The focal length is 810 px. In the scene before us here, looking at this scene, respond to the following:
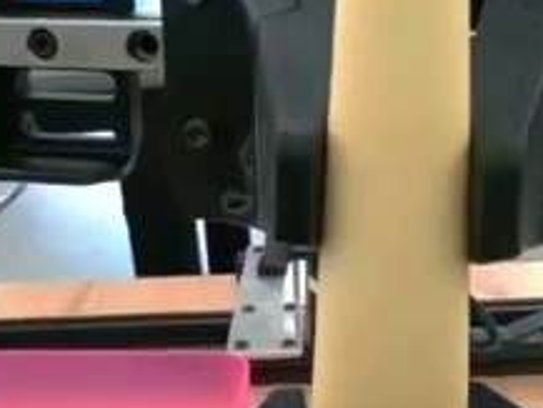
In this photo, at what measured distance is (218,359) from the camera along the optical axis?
42.8 centimetres

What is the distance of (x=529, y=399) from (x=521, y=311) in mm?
76

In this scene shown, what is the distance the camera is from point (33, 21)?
0.159 m

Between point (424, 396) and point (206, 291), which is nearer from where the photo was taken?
point (424, 396)

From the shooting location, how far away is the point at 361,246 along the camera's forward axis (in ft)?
0.306

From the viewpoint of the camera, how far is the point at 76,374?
453 millimetres

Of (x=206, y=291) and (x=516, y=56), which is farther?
(x=206, y=291)

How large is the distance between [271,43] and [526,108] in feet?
0.103

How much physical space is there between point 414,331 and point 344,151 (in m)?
0.022

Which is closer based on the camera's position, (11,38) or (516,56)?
(516,56)

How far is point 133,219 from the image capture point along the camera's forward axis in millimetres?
885

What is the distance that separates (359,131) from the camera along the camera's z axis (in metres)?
0.094

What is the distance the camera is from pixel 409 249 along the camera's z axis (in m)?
0.092

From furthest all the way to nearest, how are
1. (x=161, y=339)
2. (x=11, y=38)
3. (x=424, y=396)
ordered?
(x=161, y=339)
(x=11, y=38)
(x=424, y=396)

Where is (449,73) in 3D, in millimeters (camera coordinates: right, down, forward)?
(20, -15, 94)

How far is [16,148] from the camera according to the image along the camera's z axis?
6.80 inches

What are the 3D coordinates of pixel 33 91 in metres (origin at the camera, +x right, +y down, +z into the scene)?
(-0.050, -0.023, 0.174)

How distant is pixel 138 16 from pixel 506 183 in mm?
95

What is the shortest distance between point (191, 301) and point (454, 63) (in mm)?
551

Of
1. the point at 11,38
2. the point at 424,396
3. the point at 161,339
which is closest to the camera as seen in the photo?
the point at 424,396

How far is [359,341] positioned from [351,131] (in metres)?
0.024

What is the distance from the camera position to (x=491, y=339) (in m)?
0.509

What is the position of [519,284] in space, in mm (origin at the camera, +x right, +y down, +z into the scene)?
(188, 61, 606)
